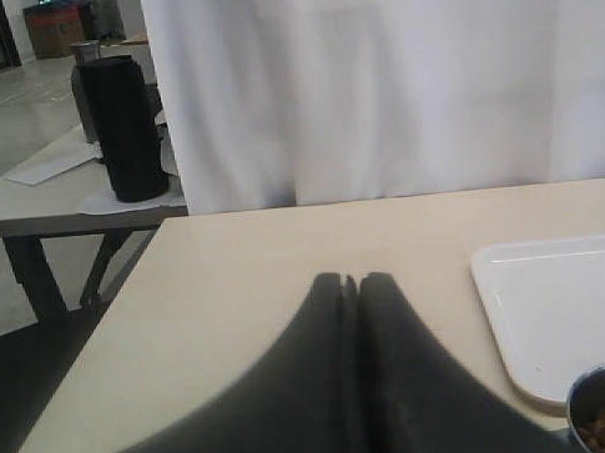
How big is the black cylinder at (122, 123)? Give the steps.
Actual size ≈ 20.0 cm
Edges: (106, 57), (142, 200)
Size in pixels = √((142 - 106)² + (200 - 57)²) = 147 px
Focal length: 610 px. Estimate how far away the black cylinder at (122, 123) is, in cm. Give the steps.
Distance from the camera = focal length · actual size / size in pixels = 610 · 20.0 / 147 = 83.0 cm
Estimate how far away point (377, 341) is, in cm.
8.9
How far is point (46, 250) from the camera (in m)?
1.160
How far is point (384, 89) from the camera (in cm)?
70.2
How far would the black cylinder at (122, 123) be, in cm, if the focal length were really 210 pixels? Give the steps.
Distance from the camera = focal length · actual size / size in pixels = 210 · 20.0 / 147 = 28.6 cm
